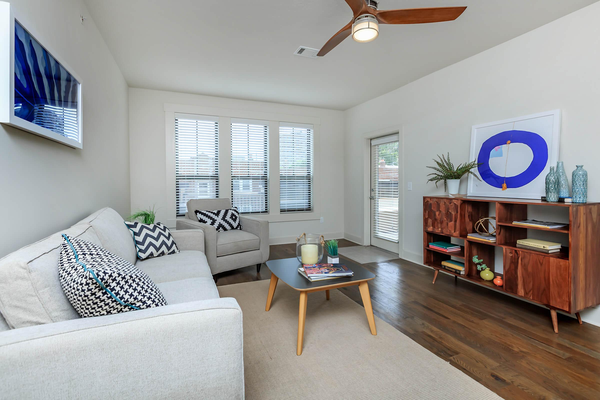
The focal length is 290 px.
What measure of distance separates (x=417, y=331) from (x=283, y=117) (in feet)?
13.5

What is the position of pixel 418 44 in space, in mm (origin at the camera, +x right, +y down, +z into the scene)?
(1195, -1568, 2963)

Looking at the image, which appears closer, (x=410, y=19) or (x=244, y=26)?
(x=410, y=19)

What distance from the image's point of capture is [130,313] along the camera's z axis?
1.05 metres

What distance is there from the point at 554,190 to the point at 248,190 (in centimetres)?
403

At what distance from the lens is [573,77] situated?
2.46m

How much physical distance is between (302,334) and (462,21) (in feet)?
9.36

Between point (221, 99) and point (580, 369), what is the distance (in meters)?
5.02

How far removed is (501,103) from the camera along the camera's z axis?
118 inches

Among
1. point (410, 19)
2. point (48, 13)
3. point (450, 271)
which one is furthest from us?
point (450, 271)

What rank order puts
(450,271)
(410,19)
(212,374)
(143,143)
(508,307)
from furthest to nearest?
(143,143)
(450,271)
(508,307)
(410,19)
(212,374)

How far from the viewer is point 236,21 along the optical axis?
8.45 feet

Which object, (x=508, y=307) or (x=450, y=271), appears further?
(x=450, y=271)

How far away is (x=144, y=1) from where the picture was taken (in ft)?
7.54

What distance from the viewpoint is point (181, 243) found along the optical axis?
2.90m

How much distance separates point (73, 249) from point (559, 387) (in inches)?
99.3

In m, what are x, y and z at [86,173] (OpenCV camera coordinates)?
(-1.73, -0.21, 2.38)

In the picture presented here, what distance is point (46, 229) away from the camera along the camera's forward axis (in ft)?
5.49

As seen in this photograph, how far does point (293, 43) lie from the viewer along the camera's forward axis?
297 centimetres

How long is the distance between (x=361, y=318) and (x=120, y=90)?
3845mm

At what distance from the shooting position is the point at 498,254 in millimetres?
3031

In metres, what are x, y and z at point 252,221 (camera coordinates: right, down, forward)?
(-0.62, 0.28, 3.83)

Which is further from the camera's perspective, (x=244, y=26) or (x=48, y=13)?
(x=244, y=26)
